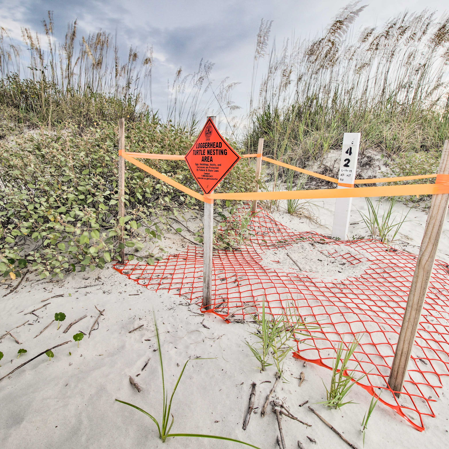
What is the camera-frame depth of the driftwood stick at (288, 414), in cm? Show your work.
Edge pixels: (274, 400), (308, 426)
Actual span across the view ≈ 20.9 cm
Span in pixels = √((308 - 274)² + (426 - 400)²) = 43 px
Focal length ≈ 270 px
Depth = focal length · actual span / span in pixels = 270 · 20.9 / 43 = 131.2 cm
